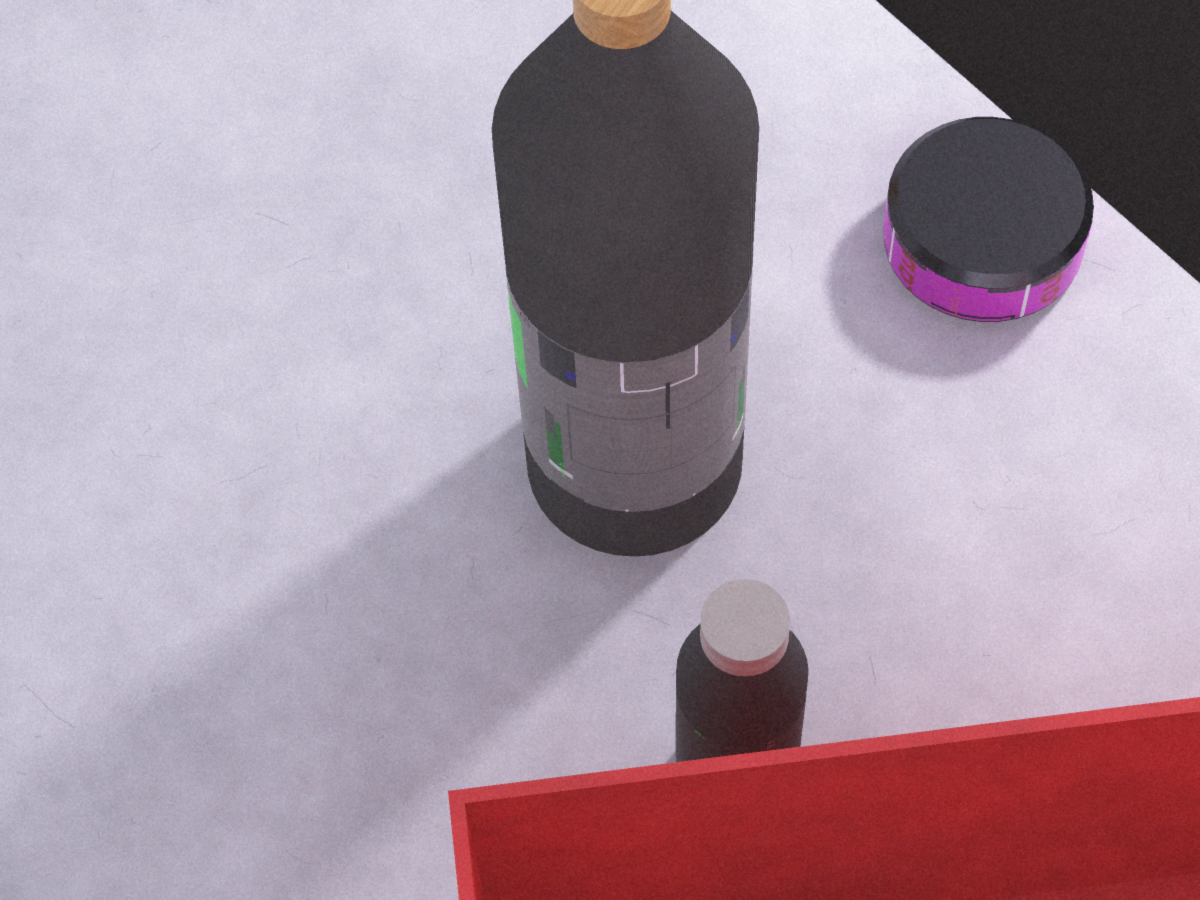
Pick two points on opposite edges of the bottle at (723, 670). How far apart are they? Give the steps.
Real span ≈ 4.6 cm
Opposite edges: (676, 670), (808, 670)
Span in pixels = 808 − 676 = 132 px
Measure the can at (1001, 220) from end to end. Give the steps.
Real span ≈ 8.4 cm
Opposite edges: (886, 204), (1089, 233)
Span in pixels = √((1089 − 886)² + (233 − 204)²) = 205 px
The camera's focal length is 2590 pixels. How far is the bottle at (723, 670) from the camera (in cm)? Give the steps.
Distance from the camera = focal length × real span ÷ span in pixels = 2590 × 4.6 ÷ 132 = 90.3 cm
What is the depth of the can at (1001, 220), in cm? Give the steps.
Distance from the camera = focal length × real span ÷ span in pixels = 2590 × 8.4 ÷ 205 = 106.1 cm
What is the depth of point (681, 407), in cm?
93.5
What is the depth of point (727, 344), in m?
0.921
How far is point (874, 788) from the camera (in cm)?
84.2
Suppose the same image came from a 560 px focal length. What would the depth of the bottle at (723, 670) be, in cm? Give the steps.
Distance from the camera = focal length × real span ÷ span in pixels = 560 × 4.6 ÷ 132 = 19.5 cm
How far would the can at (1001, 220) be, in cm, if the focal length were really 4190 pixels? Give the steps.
Distance from the camera = focal length × real span ÷ span in pixels = 4190 × 8.4 ÷ 205 = 171.7 cm
